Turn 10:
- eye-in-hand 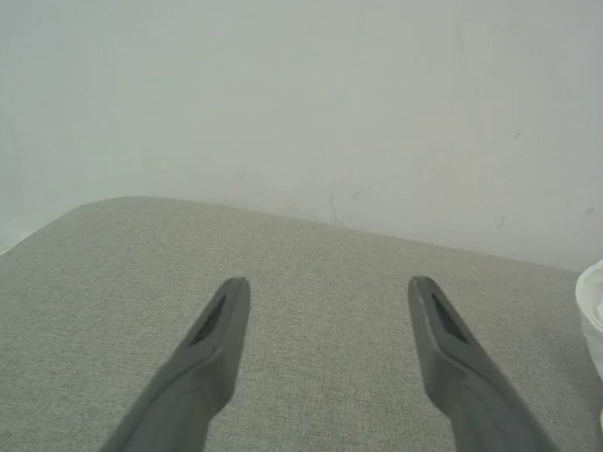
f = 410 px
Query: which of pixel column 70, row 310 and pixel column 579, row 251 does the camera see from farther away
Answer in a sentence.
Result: Between pixel column 70, row 310 and pixel column 579, row 251, the more distant from the lens is pixel column 579, row 251.
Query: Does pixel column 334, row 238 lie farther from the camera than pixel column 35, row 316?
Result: Yes
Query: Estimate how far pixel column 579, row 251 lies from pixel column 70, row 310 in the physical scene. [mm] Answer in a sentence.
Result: distance from pixel column 70, row 310 to pixel column 579, row 251 is roughly 677 mm
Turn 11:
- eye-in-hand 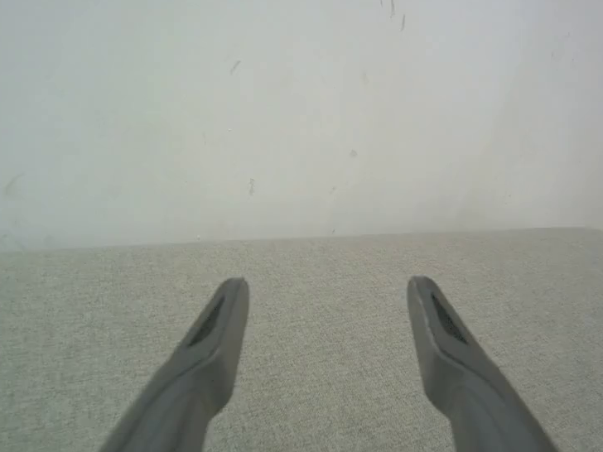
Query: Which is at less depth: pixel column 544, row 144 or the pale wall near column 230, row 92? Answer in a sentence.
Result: Checking pixel column 544, row 144 against the pale wall near column 230, row 92, the one with less depth is the pale wall near column 230, row 92.
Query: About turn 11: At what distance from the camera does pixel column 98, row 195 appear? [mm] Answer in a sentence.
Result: Looking through the camera, pixel column 98, row 195 is about 430 mm away.
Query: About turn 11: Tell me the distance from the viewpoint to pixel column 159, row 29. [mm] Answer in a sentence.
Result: The camera depth at pixel column 159, row 29 is 372 mm.
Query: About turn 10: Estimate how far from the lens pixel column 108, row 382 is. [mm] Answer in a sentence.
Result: From the lens, pixel column 108, row 382 is about 247 mm away.
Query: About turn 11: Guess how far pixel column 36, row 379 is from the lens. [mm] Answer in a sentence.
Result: The distance from the camera to pixel column 36, row 379 is 197 mm.
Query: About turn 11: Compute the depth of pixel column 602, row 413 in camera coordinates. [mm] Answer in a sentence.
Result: Pixel column 602, row 413 has a depth from the camera of 201 mm.
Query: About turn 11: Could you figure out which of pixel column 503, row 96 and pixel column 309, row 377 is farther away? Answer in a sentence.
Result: Of the pair pixel column 503, row 96 and pixel column 309, row 377, the one farther out is pixel column 503, row 96.
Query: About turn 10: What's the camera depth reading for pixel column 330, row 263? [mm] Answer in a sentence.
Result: Seen from the camera, pixel column 330, row 263 lies at a depth of 381 mm.
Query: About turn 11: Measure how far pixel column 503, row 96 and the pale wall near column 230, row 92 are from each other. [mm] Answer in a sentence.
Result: A string stretched from pixel column 503, row 96 to the pale wall near column 230, row 92 would measure 375 mm.
